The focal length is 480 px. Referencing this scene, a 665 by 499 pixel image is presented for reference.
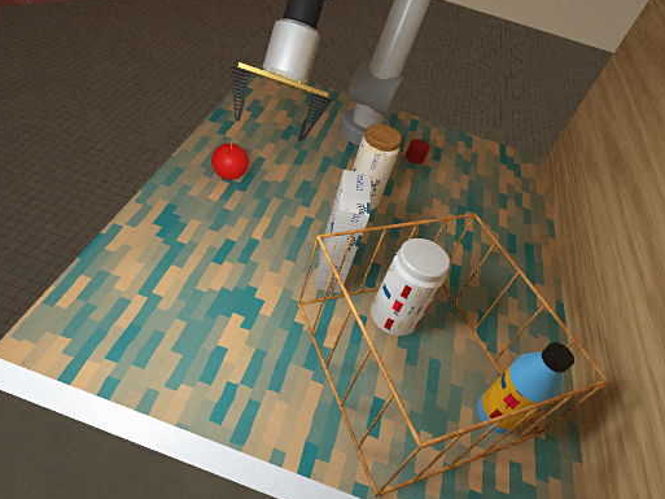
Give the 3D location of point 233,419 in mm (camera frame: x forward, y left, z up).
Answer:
(560, 114, -196)

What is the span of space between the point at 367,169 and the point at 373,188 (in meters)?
0.041

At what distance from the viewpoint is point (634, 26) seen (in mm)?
900

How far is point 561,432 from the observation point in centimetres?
64.7

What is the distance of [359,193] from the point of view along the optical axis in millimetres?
627

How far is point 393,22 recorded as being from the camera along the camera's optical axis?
866mm

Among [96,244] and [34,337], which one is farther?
[96,244]

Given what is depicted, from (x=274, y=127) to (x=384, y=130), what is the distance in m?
0.287

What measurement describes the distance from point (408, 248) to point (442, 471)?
0.866ft

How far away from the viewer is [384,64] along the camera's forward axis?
0.898m

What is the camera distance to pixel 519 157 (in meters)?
1.100

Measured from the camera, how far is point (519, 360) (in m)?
0.572

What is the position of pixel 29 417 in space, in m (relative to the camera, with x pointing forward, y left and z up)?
(0.373, 0.237, -0.132)

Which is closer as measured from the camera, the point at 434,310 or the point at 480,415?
the point at 480,415

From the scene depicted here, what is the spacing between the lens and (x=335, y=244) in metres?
0.644

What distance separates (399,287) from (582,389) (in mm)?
225

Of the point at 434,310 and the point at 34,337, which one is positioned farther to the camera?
the point at 434,310

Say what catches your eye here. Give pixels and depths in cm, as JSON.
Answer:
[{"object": "box", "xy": [344, 222], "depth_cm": 61.4}, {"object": "bottle", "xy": [525, 385], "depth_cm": 55.4}, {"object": "jar", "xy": [410, 285], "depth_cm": 60.8}]
